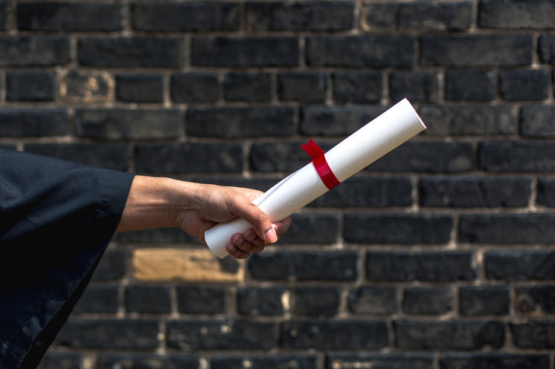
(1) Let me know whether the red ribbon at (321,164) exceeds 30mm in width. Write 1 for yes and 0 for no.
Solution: 0
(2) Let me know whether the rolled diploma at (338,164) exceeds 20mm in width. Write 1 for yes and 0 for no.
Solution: 1
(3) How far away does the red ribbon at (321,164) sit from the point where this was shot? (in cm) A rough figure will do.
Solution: 108cm
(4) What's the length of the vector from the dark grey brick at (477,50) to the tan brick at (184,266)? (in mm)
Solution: 633mm
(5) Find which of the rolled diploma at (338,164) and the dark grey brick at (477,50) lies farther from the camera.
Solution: The dark grey brick
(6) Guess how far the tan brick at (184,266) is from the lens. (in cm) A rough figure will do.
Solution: 136cm
